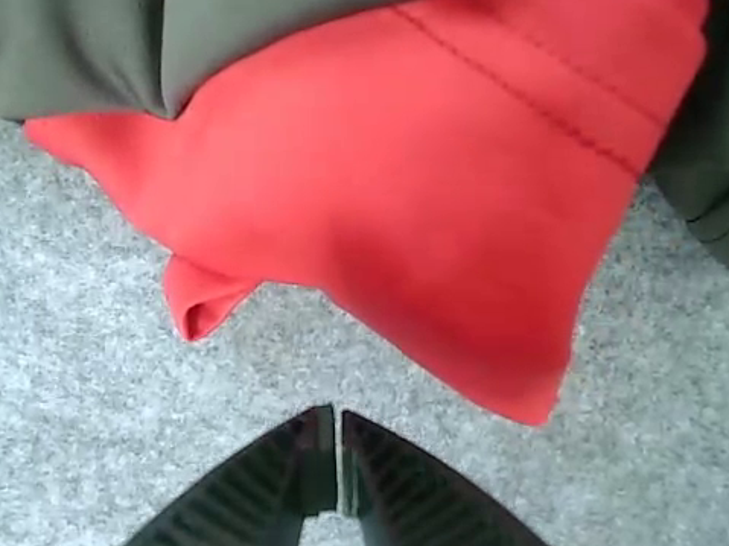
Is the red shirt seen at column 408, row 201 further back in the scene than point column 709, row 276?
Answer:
No
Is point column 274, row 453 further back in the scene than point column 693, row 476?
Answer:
No
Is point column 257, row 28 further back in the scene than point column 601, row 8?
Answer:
Yes
